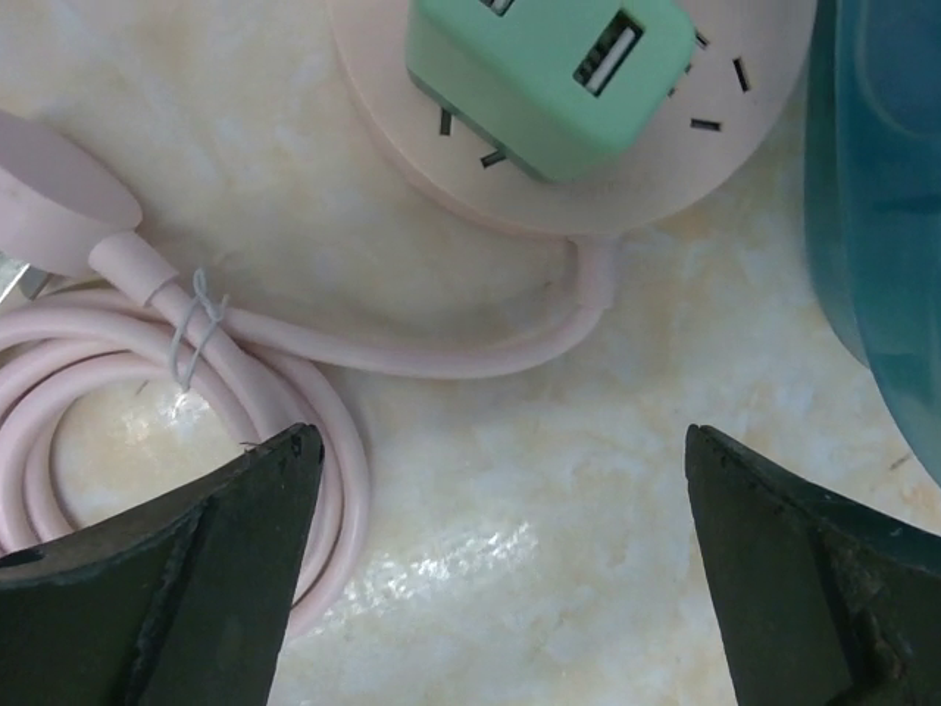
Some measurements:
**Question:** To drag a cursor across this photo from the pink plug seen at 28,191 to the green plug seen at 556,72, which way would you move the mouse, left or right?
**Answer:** right

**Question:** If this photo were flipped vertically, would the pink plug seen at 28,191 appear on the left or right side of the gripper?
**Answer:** left

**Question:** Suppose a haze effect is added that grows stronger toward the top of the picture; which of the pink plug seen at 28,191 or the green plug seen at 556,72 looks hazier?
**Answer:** the green plug

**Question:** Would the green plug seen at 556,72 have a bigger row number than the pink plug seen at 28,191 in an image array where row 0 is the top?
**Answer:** no

